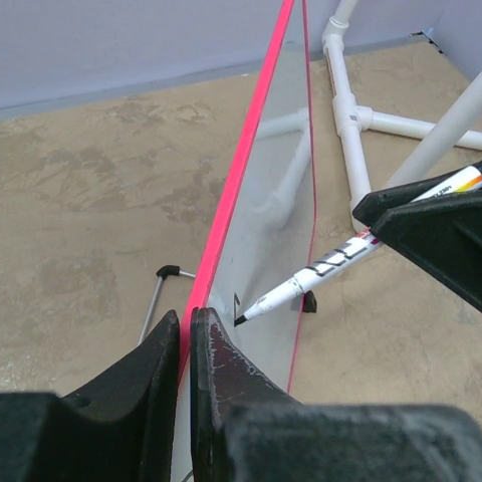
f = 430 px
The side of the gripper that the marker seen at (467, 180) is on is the right.
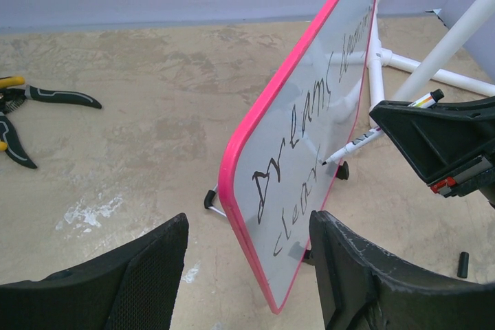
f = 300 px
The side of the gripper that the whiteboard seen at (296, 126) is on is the right.
